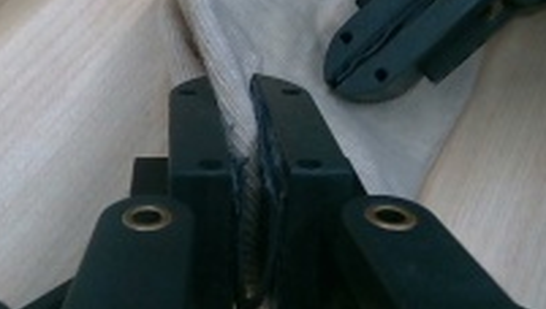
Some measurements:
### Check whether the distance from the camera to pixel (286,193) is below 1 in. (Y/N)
N

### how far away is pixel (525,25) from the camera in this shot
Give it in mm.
roughly 196 mm

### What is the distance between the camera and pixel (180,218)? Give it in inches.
roughly 3.0 in

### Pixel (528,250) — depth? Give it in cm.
roughly 15.8 cm

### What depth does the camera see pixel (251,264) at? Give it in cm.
roughly 9.3 cm

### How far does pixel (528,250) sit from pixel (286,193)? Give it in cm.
roughly 9.8 cm

